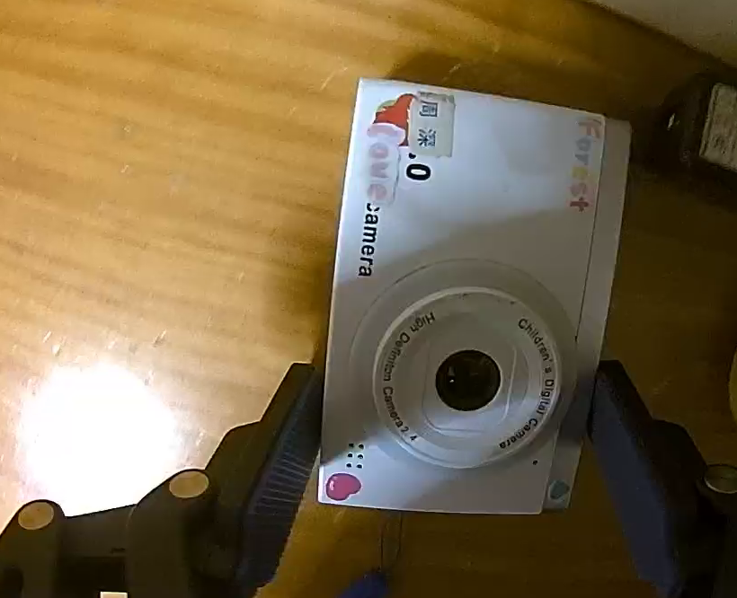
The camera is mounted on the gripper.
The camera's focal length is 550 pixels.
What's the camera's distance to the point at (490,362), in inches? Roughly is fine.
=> 4 inches
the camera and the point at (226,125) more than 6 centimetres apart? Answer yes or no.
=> yes
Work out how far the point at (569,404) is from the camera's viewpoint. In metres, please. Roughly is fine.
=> 0.10 metres
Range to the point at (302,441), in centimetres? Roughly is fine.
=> 10 centimetres
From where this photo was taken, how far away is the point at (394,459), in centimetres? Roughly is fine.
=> 11 centimetres
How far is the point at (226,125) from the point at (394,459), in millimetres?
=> 80 millimetres
